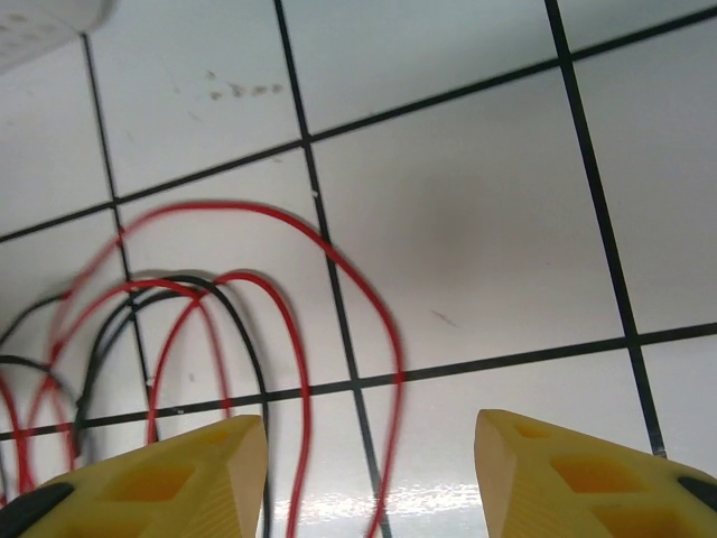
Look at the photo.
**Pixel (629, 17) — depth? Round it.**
6 in

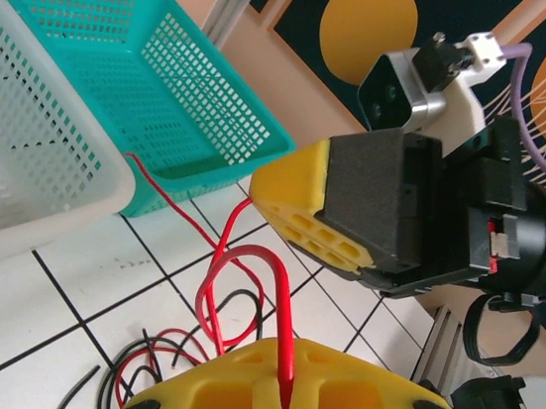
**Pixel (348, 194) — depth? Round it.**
6 in

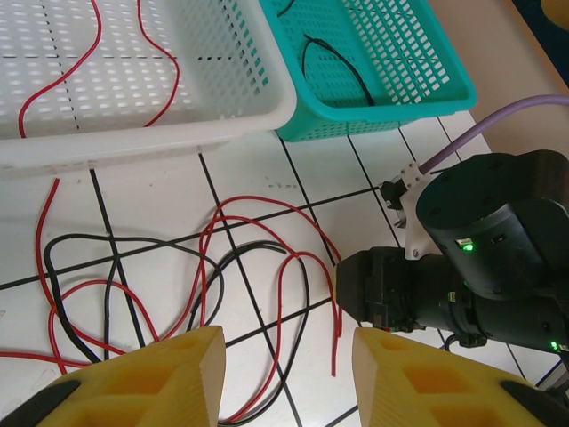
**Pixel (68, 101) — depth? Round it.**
12 in

